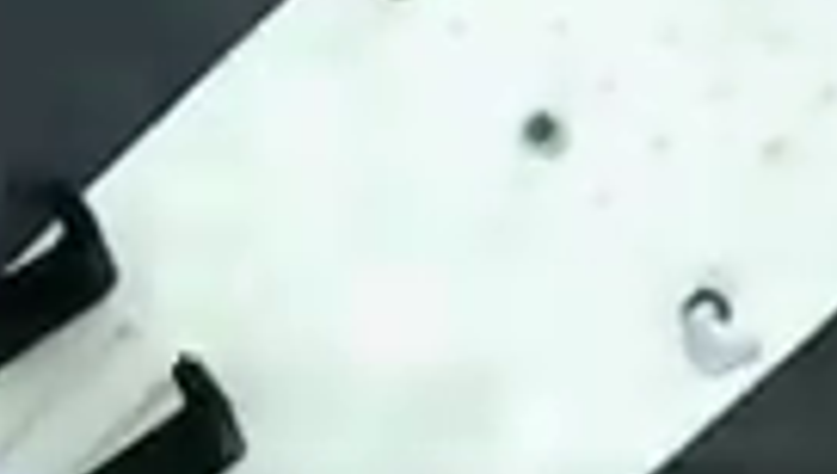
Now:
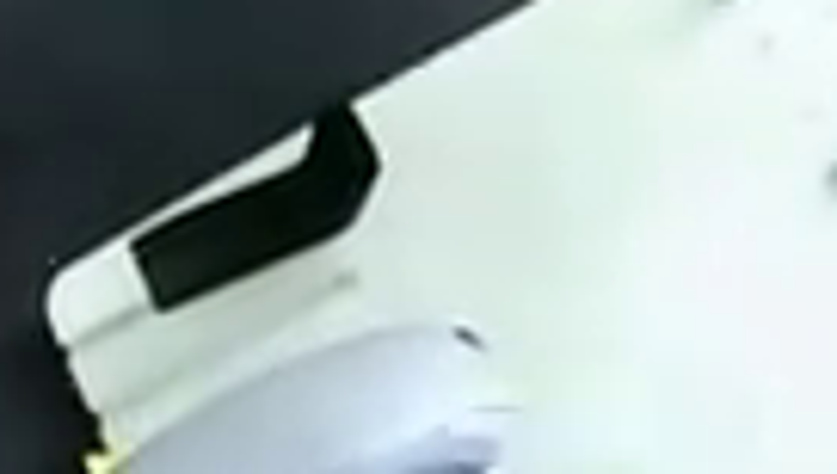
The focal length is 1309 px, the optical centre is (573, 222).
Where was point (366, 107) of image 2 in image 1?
[100, 178]
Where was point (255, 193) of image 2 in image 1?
[27, 275]
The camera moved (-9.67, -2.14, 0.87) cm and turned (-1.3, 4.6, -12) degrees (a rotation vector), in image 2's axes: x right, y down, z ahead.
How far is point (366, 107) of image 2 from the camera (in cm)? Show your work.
Match in image 1: (100, 178)
Lens distortion: too large to triangulate
Estimated depth ≈ 33.0 cm
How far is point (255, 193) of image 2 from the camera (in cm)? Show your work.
Match in image 1: (27, 275)
Lens distortion: too large to triangulate
Estimated depth ≈ 30.9 cm
